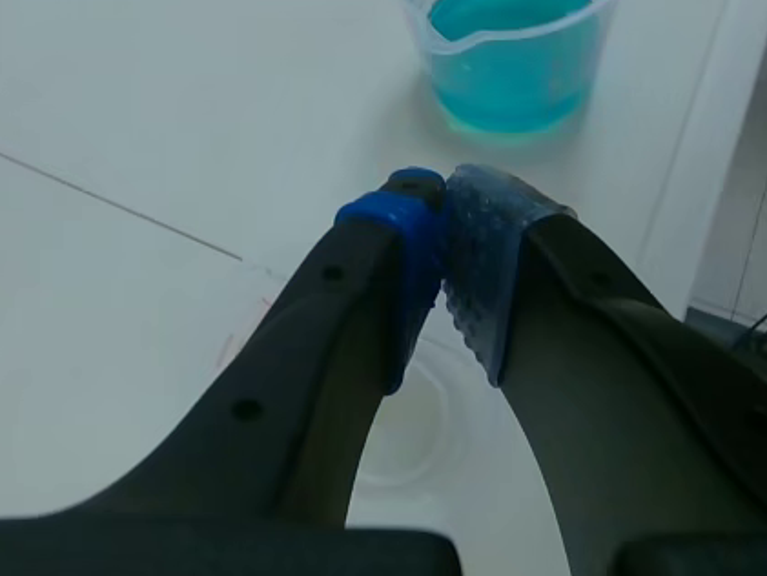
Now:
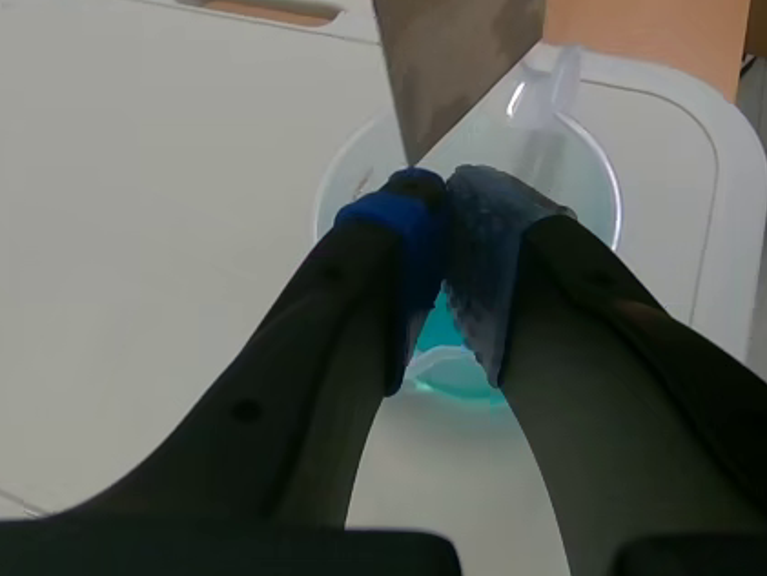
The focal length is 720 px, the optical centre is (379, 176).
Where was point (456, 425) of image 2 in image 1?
[485, 157]
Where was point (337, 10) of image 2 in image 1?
out of view
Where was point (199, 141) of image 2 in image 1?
out of view
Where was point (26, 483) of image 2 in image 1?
[118, 192]
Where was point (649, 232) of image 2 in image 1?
[670, 14]
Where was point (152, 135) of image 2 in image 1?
out of view
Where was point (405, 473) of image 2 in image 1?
hidden
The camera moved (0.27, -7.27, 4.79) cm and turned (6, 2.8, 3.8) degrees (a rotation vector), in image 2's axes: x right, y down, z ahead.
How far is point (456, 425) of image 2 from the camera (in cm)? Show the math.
In image 1: (485, 157)
Lens distortion: small
With the camera's turn undone = (485, 157) rotated by (-6, -2.8, -3.8) degrees = (450, 227)
Disparity in y = 227 − 425 = -198 px
Pixels from centre = 227 − 176 = 51 px
Depth = (focal length × move down − pixels from centre × move ahead) ÷ disparity = (720 × (-7.27) − 51 × 4.79) ÷ (-198) = (-5234.4 − 244.29) ÷ (-198) = -5478.69 ÷ (-198) = 27.7 cm
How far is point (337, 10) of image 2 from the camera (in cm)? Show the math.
In image 1: out of view, so can't triangulate
Depth ≈ 42.6 cm
